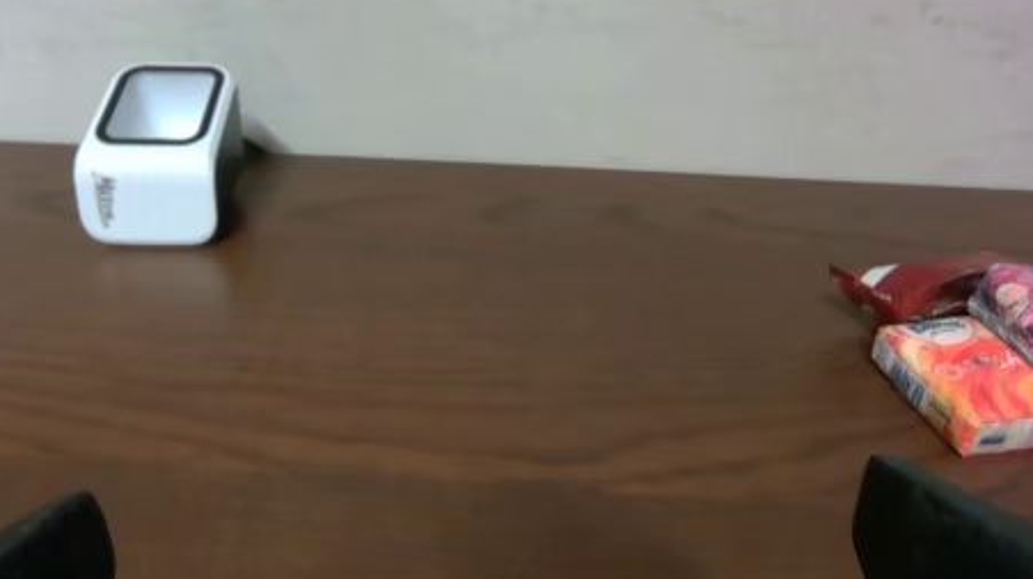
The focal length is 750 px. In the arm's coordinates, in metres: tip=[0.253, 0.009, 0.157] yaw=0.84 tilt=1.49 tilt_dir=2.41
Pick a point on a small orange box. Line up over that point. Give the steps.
Small orange box: at (995, 408)
Going straight down, the gripper lands: below the image
Error right in the image ≈ 0.249 m
Error up in the image ≈ 0.200 m
Image right, in the arm's axes = (cos(yaw), sin(yaw)) = (cos(0.84), sin(0.84)) = (0.667, 0.745)
Image up, in the arm's axes = (-sin(yaw), cos(yaw)) = (-0.745, 0.667)
Move = error right * image right + error up * image up = 0.249 * (0.667, 0.745) + 0.200 * (-0.745, 0.667) = (0.017, 0.319) m
New position = tip + move = (0.253, 0.009) + (0.017, 0.319) = (0.270, 0.328) m
Length of the move = sqrt(0.017^2 + 0.319^2) = 0.319 m
Already lined up (within 0.02 m)? 0.319 >= 0.02, so no
